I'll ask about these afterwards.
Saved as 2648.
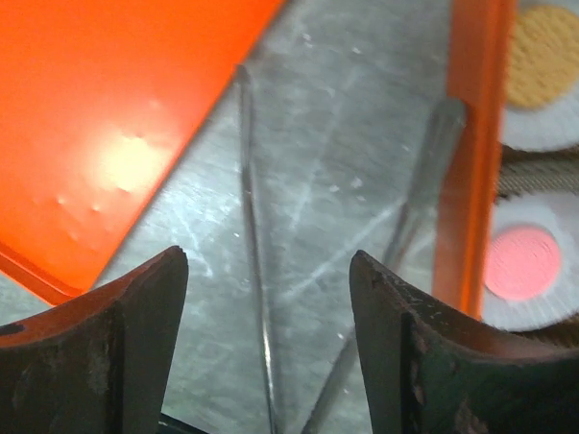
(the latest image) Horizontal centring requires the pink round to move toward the left.
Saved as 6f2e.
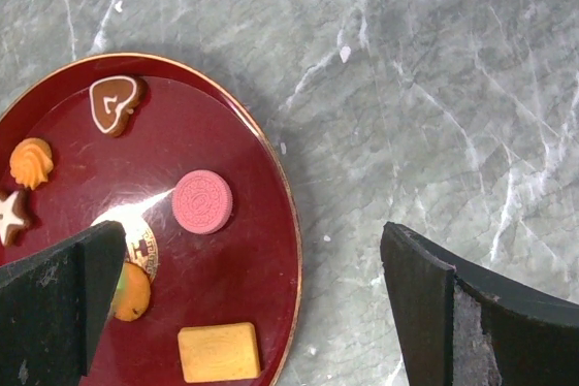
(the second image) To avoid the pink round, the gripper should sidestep right.
